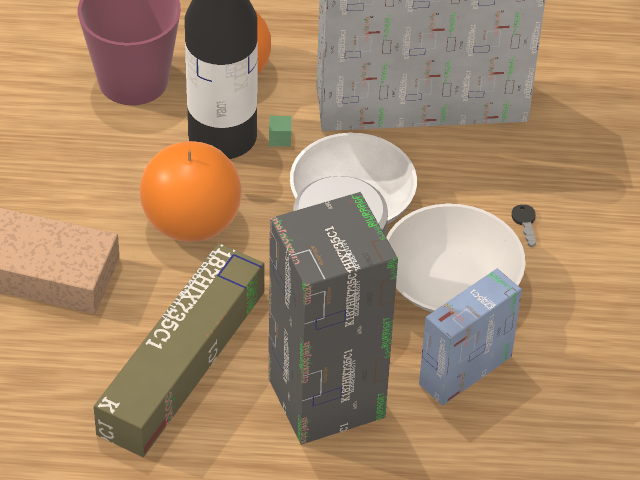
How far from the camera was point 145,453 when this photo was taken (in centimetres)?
166.4

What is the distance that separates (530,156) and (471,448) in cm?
31.6

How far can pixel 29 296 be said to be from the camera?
1.759 meters

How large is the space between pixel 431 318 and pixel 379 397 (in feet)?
0.249

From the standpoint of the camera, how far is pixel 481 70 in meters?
1.851

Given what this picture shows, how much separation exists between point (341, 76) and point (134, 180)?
0.198 metres

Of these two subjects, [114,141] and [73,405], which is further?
[114,141]

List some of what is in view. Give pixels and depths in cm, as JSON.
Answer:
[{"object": "key", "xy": [526, 221], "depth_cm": 182.5}, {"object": "block", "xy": [280, 131], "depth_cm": 186.5}]

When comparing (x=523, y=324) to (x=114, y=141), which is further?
(x=114, y=141)

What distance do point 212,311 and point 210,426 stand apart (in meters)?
0.092

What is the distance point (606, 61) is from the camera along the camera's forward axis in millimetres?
1957

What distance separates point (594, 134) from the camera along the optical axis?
1.898 m

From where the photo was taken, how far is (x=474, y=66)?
1.846 metres

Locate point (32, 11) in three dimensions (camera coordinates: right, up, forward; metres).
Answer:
(-0.263, 0.209, 1.981)

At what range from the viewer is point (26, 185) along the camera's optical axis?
72.56 inches

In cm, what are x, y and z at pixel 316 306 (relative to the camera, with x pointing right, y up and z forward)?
(-0.2, -4.8, 155.0)

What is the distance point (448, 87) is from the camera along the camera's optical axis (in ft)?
6.113
